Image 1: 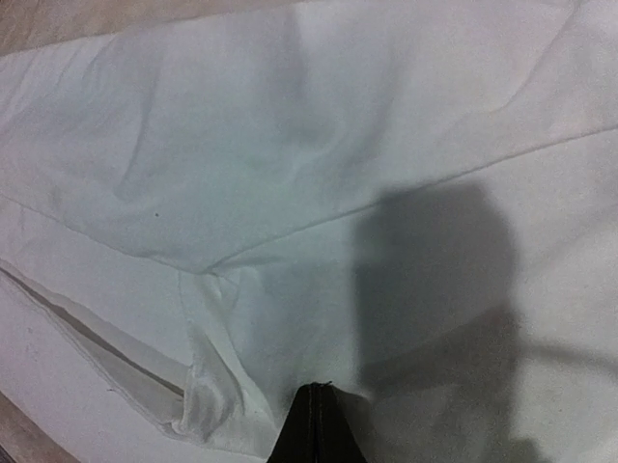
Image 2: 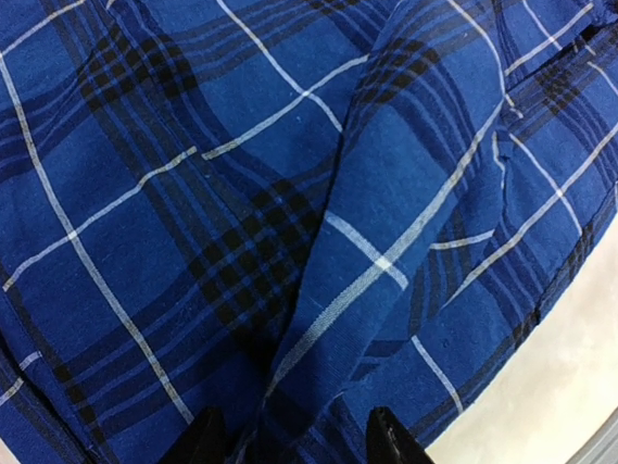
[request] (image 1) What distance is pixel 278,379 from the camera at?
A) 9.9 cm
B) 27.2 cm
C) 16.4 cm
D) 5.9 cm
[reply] A
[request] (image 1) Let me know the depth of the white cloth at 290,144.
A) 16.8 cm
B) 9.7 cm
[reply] B
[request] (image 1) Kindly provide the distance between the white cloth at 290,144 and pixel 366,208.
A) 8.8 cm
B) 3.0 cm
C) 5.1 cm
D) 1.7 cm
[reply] B
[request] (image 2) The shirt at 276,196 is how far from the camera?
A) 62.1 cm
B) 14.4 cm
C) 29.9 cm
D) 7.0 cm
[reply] B
